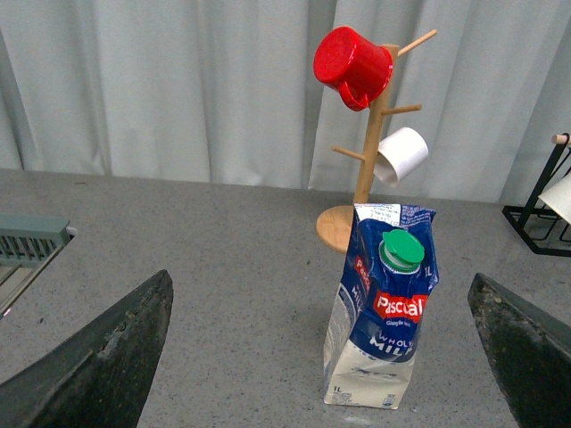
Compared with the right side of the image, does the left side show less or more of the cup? less
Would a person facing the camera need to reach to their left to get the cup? yes
